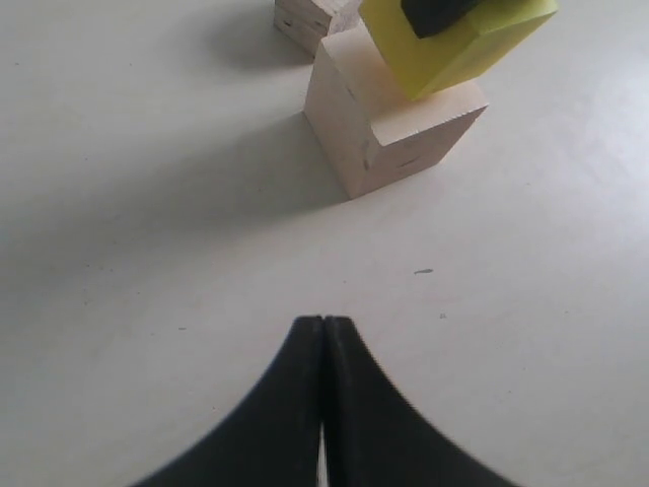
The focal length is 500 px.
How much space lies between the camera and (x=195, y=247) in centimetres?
32.6

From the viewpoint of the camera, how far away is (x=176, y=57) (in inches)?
14.72

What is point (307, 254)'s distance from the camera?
13.26 inches

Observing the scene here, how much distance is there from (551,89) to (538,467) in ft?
0.95

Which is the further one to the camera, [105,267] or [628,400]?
[628,400]

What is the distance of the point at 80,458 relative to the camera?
0.28m

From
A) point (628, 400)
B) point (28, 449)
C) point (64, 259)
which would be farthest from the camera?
point (628, 400)

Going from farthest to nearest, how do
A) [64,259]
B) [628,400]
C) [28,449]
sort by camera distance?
1. [628,400]
2. [64,259]
3. [28,449]

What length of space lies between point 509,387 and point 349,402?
0.29 meters

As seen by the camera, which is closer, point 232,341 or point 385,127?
point 385,127

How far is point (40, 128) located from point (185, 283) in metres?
0.14

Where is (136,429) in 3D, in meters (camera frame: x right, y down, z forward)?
(-0.105, 0.118, 0.285)

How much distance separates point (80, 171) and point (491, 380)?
30.2 cm

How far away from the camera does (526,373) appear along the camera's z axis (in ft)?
1.10

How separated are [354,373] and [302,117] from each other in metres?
0.30

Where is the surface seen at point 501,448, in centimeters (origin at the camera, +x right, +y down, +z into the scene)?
(11.1, 14.2, 31.4)

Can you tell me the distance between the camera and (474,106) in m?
0.30

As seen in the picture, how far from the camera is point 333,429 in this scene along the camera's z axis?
9.2 cm

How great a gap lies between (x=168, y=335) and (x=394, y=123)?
0.610 ft

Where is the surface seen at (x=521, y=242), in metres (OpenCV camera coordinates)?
(0.146, 0.016, 0.367)

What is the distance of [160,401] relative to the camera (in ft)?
0.96

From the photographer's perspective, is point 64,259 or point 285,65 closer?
point 64,259

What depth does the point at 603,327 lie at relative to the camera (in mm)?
355
